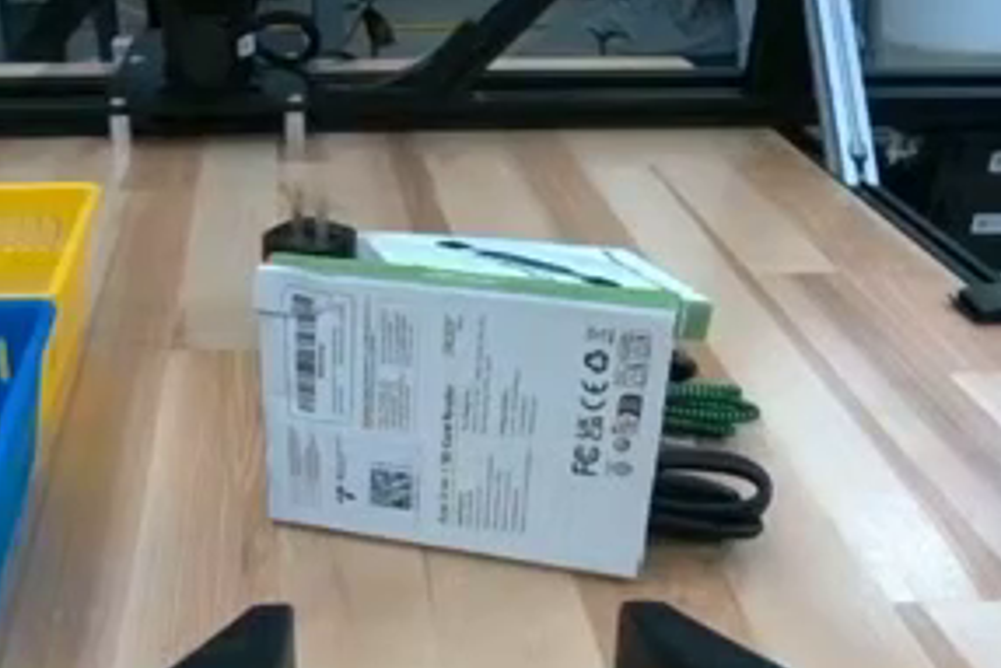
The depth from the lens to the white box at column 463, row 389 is 32.4 centimeters.
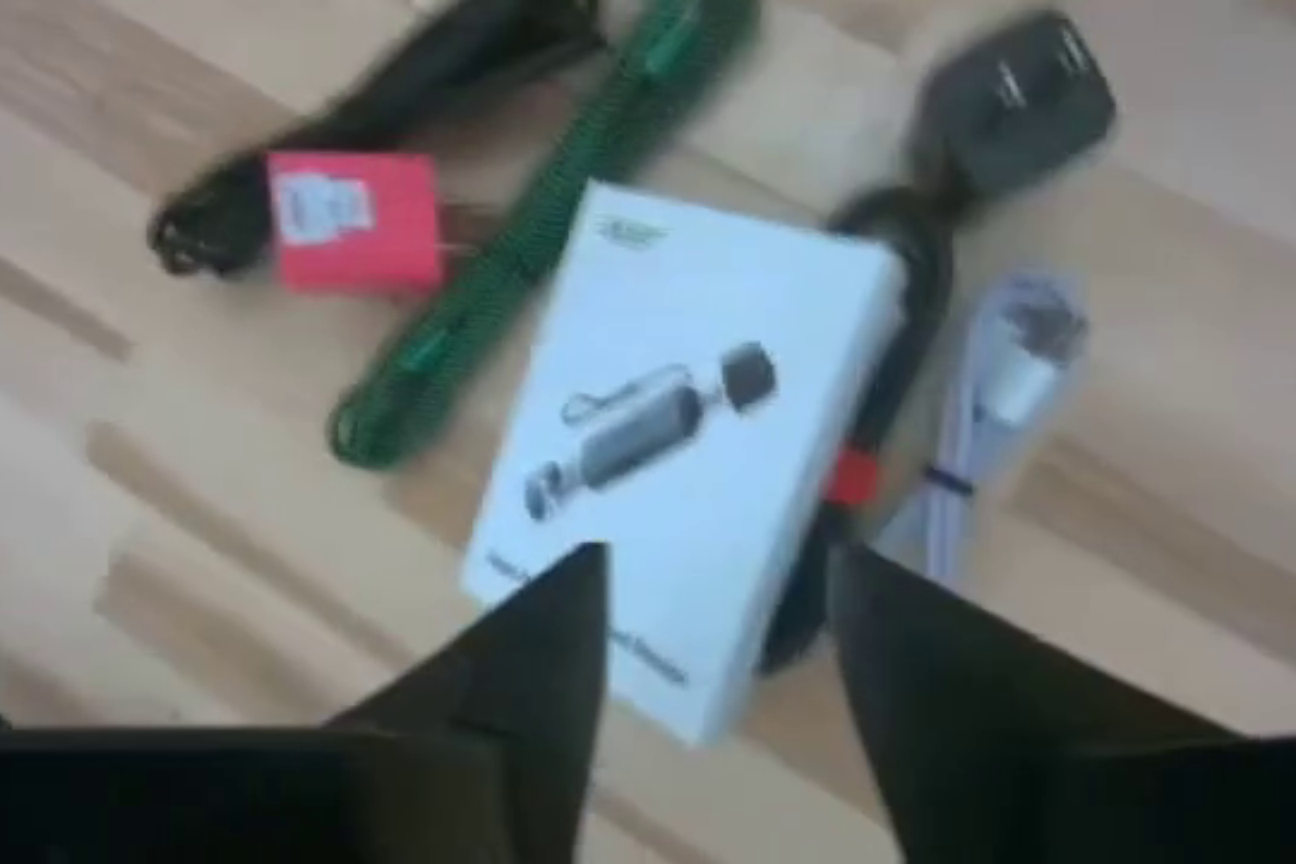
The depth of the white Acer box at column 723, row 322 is 17.4 centimeters.
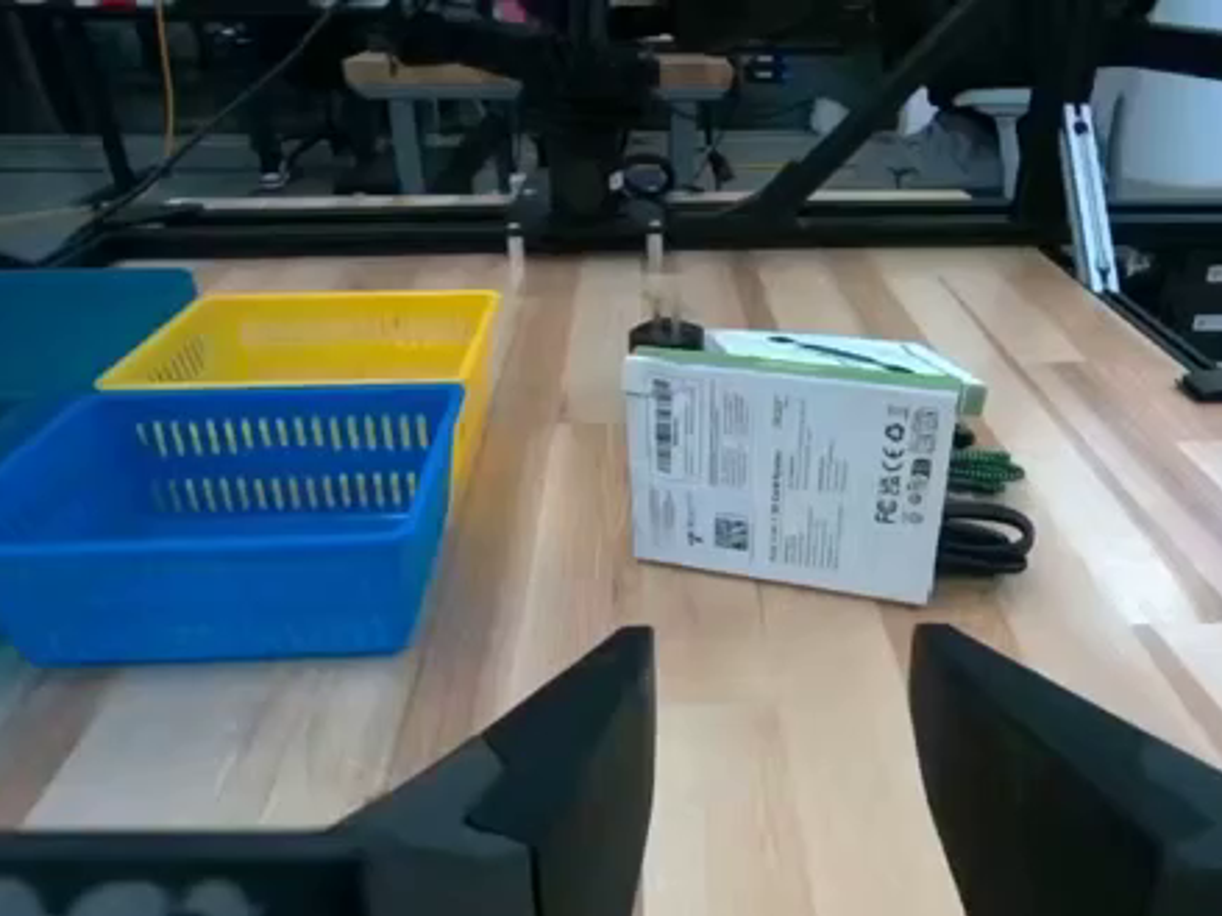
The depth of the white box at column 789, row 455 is 32.4 centimeters.
